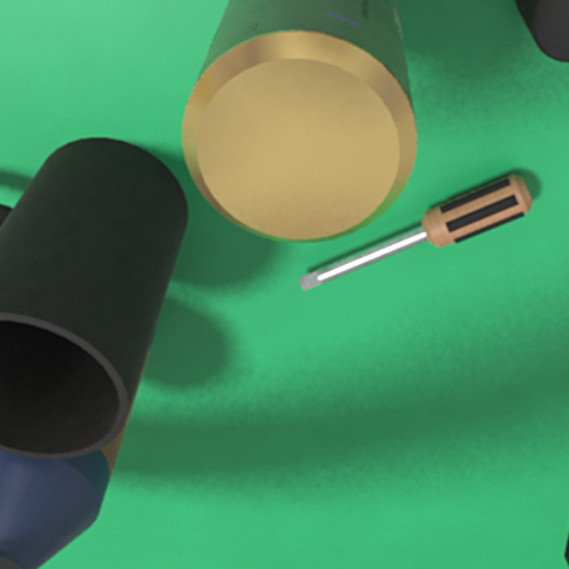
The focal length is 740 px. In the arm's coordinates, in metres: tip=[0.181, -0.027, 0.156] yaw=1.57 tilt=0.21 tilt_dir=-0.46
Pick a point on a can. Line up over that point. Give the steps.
Can: at (304, 97)
Going straight down, the gripper lands at: (321, 68)
Offset right in the picture ~ 0.000 m
Offset up in the picture ~ 0.048 m, ignoring height (the point only appears below the landing spot because of the viewpoint)
Picture right, in the arm's axes = (cos(yaw), sin(yaw)) = (cos(1.57), sin(1.57)) = (0.001, 1.000)
Picture up, in the arm's axes = (-sin(yaw), cos(yaw)) = (-1.000, 0.001)
Move = offset right * picture right + offset up * picture up = 0.000 * (0.001, 1.000) + 0.048 * (-1.000, 0.001) = (-0.048, 0.000) m
New position = tip + move = (0.181, -0.027) + (-0.048, 0.000) = (0.133, -0.027) m
Distance to move = sqrt((-0.048)**2 + 0.000**2) = 0.048 m
Lined up before moving (within 0.02 m)? 0.048 >= 0.02, so no
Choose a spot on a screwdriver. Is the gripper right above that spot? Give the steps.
Screwdriver: at (441, 225)
Going straight down, the gripper lands at: (321, 68)
Offset right in the picture ~ 0.053 m
Offset up in the picture ~ -0.061 m
Picture right, in the arm's axes = (cos(yaw), sin(yaw)) = (cos(1.57), sin(1.57)) = (0.001, 1.000)
Picture up, in the arm's axes = (-sin(yaw), cos(yaw)) = (-1.000, 0.001)
Move = offset right * picture right + offset up * picture up = 0.053 * (0.001, 1.000) + (-0.061) * (-1.000, 0.001) = (0.061, 0.053) m
New position = tip + move = (0.181, -0.027) + (0.061, 0.053) = (0.242, 0.026) m
Distance to move = sqrt(0.061**2 + 0.053**2) = 0.081 m
Lined up (within 0.02 m)? 0.081 >= 0.02, so no
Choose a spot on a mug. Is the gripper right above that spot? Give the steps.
Mug: at (58, 278)
Going straight down, the gripper lands at: (321, 68)
Offset right in the picture ~ -0.082 m
Offset up in the picture ~ -0.034 m
Picture right, in the arm's axes = (cos(yaw), sin(yaw)) = (cos(1.57), sin(1.57)) = (0.001, 1.000)
Picture up, in the arm's axes = (-sin(yaw), cos(yaw)) = (-1.000, 0.001)
Move = offset right * picture right + offset up * picture up = -0.082 * (0.001, 1.000) + (-0.034) * (-1.000, 0.001) = (0.034, -0.082) m
New position = tip + move = (0.181, -0.027) + (0.034, -0.082) = (0.215, -0.109) m
Distance to move = sqrt(0.034**2 + (-0.082)**2) = 0.089 m
Lined up (within 0.02 m)? 0.089 >= 0.02, so no
